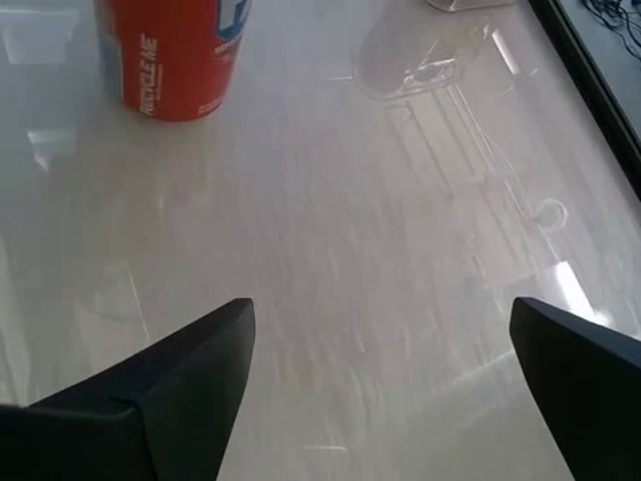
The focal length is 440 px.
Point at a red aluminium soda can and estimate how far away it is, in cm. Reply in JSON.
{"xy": [168, 39], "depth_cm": 18.8}
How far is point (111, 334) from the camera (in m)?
0.192
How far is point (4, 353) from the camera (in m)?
0.174
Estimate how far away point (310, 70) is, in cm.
29.6
